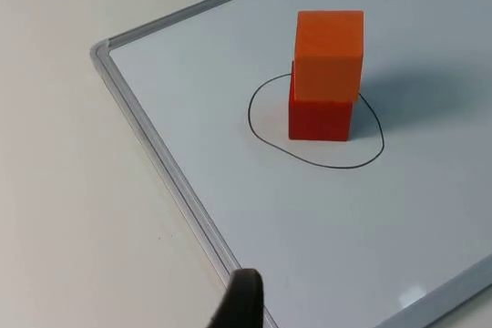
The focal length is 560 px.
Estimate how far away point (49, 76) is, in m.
0.562
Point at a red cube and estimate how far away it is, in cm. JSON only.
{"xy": [313, 119], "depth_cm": 45.8}
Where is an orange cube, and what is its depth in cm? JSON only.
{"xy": [330, 36], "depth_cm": 41.1}
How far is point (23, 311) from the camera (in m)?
0.409
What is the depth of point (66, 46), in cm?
58.9
